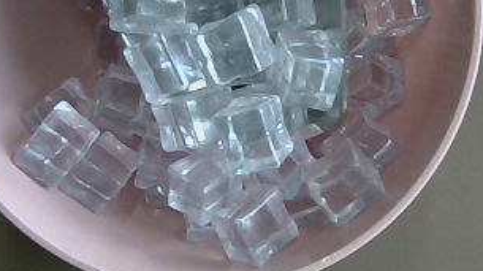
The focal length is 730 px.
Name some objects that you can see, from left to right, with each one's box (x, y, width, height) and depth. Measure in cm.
clear ice cube: [14, 101, 86, 86]; 29.1 cm
clear ice cube: [22, 78, 67, 54]; 31.0 cm
clear ice cube: [59, 132, 79, 80]; 29.8 cm
clear ice cube: [124, 25, 83, 78]; 26.6 cm
clear ice cube: [152, 87, 79, 64]; 27.0 cm
clear ice cube: [196, 6, 81, 80]; 25.8 cm
clear ice cube: [214, 187, 85, 79]; 27.9 cm
clear ice cube: [215, 92, 78, 81]; 26.3 cm
clear ice cube: [304, 139, 81, 86]; 28.0 cm

